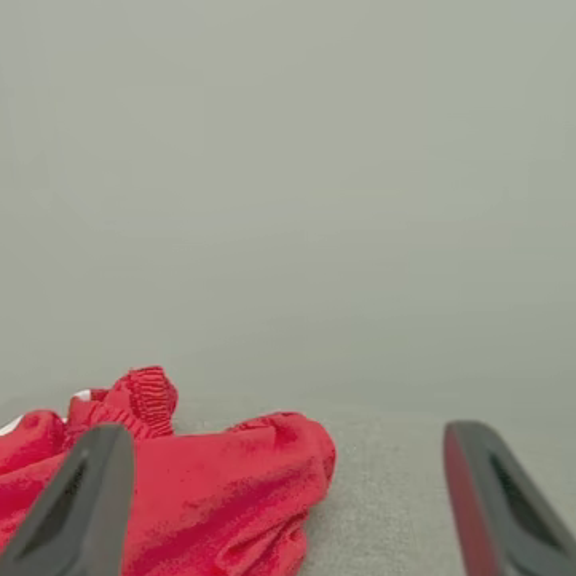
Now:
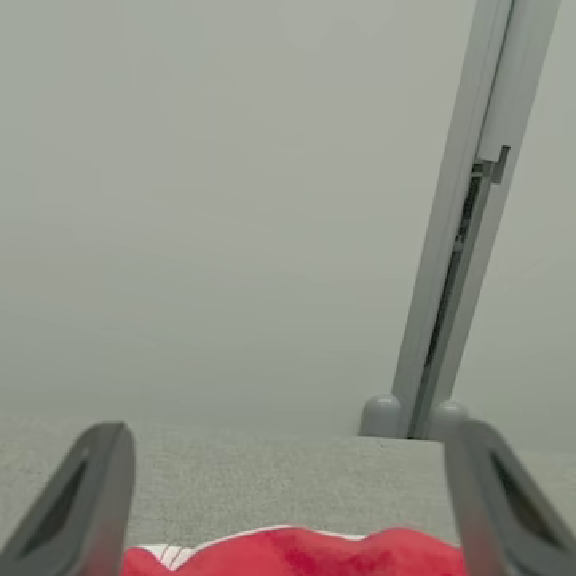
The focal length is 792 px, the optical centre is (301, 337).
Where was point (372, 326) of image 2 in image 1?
out of view
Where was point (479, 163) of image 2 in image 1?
out of view
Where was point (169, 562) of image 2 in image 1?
hidden
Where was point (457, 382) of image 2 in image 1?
out of view
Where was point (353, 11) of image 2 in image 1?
out of view
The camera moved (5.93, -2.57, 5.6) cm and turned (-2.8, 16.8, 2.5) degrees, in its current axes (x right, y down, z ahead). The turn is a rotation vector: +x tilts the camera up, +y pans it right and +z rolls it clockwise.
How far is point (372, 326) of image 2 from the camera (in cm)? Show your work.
Same point in image 1: out of view, so can't triangulate
Depth ≈ 77.5 cm
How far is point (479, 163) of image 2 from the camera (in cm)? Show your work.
Same point in image 1: out of view, so can't triangulate
Depth ≈ 72.8 cm
